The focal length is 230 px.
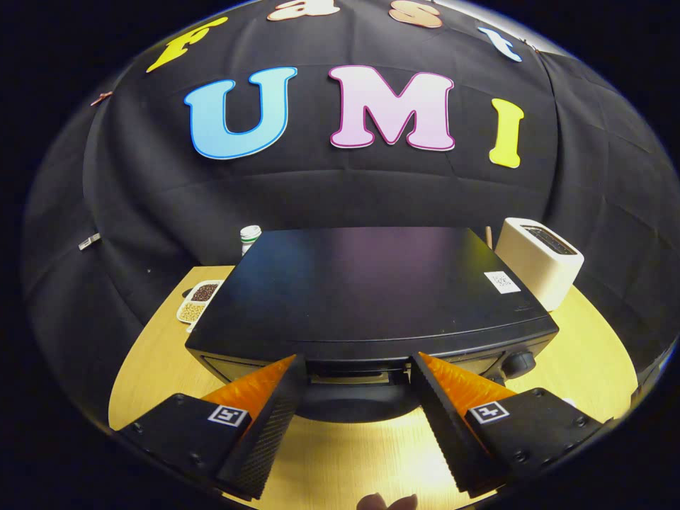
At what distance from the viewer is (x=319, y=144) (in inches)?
22.57

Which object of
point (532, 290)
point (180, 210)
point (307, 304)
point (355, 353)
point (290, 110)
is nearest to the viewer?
point (355, 353)

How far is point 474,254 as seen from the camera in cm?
25.1

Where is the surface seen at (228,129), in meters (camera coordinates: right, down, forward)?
(-0.333, -0.419, 0.521)

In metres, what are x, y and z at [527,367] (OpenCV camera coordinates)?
(0.173, 0.121, 0.137)

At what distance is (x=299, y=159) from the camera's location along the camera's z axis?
0.59m

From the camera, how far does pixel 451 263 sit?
0.784 feet

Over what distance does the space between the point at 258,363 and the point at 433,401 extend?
0.13 meters

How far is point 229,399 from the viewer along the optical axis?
8.1 cm

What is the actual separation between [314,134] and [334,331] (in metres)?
0.59

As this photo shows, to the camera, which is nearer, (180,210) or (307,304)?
(307,304)

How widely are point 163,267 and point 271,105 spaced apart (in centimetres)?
73.1

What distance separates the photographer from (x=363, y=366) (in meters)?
0.15

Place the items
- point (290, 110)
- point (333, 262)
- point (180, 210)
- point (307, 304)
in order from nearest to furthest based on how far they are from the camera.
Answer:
point (307, 304) → point (333, 262) → point (290, 110) → point (180, 210)

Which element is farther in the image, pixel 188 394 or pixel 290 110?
pixel 290 110

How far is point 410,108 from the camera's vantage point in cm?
51.3

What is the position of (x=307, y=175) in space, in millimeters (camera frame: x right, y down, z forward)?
(-95, -260, 624)

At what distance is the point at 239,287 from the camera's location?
0.740ft

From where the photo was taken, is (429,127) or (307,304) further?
(429,127)

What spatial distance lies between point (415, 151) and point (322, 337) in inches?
25.14

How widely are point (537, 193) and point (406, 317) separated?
952 mm

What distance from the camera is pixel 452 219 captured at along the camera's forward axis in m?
0.71

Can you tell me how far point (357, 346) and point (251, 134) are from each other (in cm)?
66.3
